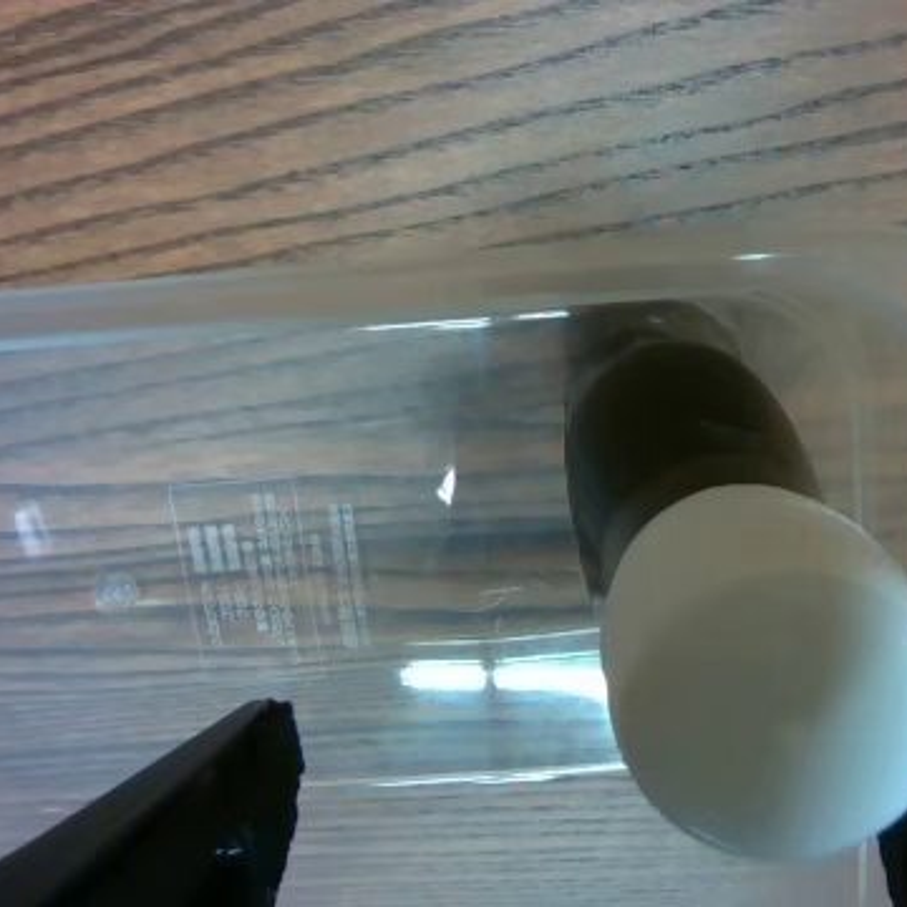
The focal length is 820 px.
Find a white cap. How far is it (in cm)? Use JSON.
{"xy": [777, 658], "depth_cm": 6.7}
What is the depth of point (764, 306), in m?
0.173
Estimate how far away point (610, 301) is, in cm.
17.4
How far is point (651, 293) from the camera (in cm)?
17.3
